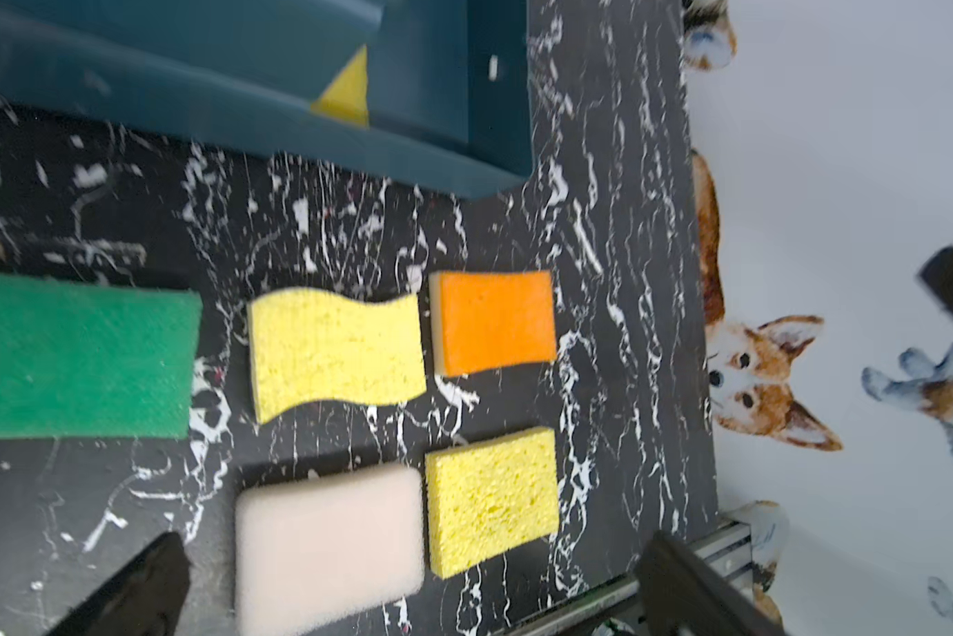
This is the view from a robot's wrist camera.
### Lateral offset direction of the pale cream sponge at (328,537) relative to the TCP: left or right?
left

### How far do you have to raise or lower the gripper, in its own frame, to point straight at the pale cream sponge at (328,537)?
down: 14.9 centimeters

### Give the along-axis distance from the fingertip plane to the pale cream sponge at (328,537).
11.6 centimeters

